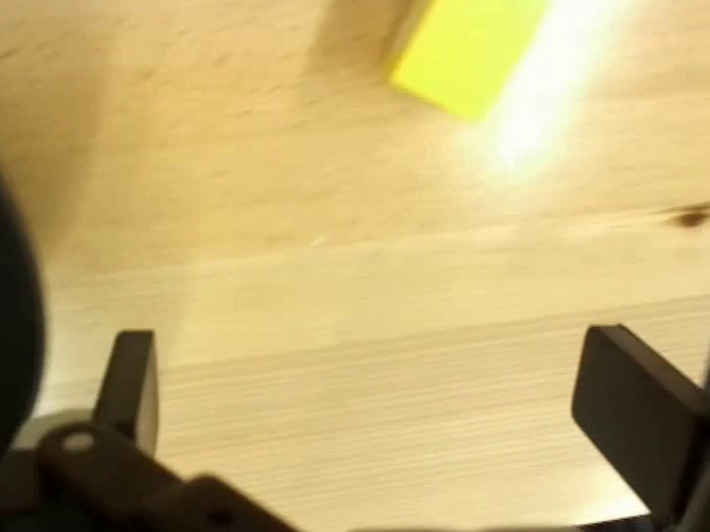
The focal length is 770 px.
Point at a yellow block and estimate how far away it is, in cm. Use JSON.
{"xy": [462, 42], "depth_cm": 23.3}
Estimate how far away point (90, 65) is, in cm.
25.5
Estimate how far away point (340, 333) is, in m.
0.312
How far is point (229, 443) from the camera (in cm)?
32.7
